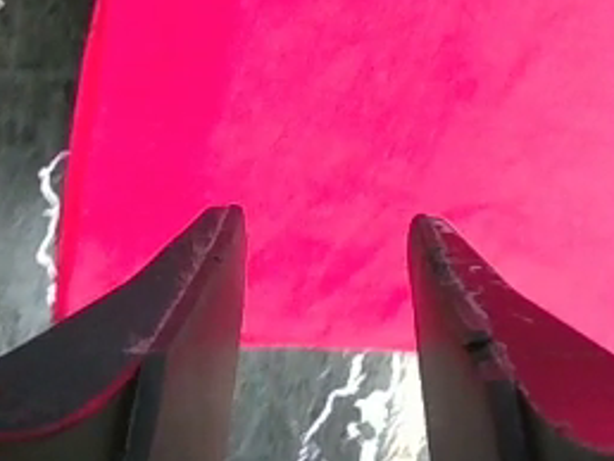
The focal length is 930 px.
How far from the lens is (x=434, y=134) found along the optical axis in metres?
0.249

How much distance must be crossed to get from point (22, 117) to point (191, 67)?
1.62 inches

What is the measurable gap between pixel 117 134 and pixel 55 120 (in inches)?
0.58

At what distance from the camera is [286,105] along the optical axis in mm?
234

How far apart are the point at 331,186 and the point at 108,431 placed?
0.174m

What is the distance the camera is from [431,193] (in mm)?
254

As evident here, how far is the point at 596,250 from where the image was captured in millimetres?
277

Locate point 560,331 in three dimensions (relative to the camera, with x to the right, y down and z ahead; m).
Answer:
(0.027, 0.010, 0.098)

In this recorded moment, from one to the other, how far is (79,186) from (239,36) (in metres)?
0.053

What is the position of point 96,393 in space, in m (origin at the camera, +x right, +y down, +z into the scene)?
(-0.018, 0.013, 0.080)

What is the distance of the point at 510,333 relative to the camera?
0.096 meters

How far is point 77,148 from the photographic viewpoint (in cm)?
22.2

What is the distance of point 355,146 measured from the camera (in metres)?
0.243

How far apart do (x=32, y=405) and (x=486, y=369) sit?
40 mm

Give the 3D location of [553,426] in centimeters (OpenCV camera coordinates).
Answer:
(1.8, 1.4, 6.7)

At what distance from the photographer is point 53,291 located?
0.232 m

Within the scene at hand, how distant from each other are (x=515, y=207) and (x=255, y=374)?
86mm

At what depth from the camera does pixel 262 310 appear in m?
0.248
